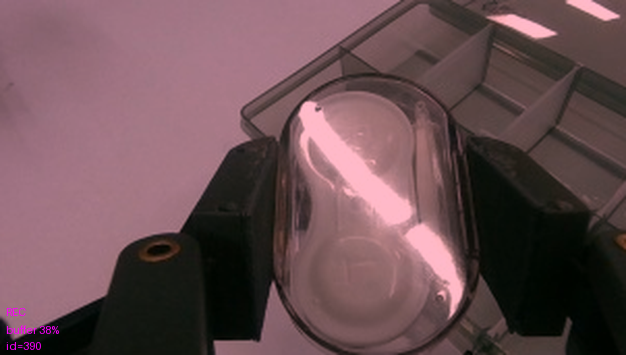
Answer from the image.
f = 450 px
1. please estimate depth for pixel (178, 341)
0.054 metres
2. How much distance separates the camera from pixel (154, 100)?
0.293 metres
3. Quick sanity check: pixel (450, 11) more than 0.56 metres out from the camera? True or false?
false
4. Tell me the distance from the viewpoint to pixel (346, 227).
0.091 metres
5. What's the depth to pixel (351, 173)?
0.089 metres
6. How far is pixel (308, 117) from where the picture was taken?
0.096 metres
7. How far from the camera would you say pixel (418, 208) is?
0.092 metres
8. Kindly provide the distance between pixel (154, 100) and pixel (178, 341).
0.262 metres
